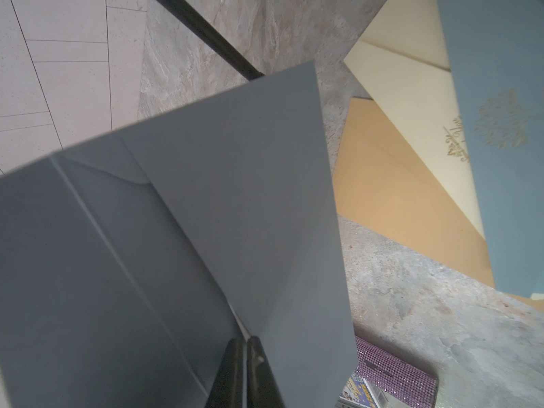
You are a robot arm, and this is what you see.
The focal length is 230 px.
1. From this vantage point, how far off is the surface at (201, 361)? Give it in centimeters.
8.5 centimeters.
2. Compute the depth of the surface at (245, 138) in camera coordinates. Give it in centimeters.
10.5 centimeters.
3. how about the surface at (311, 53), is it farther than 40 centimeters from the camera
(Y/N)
N.
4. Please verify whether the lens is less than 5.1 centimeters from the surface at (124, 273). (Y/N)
N.
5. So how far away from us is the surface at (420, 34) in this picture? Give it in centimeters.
18.3 centimeters.
